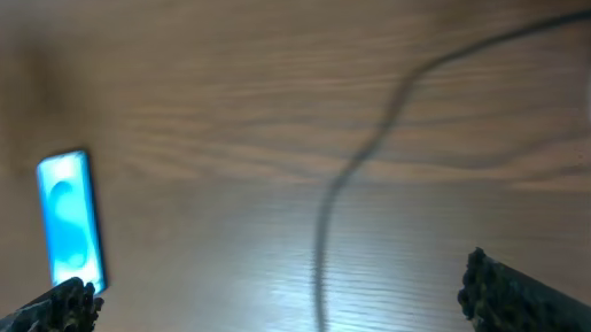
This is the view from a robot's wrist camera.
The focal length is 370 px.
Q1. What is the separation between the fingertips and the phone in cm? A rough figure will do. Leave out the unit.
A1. 39

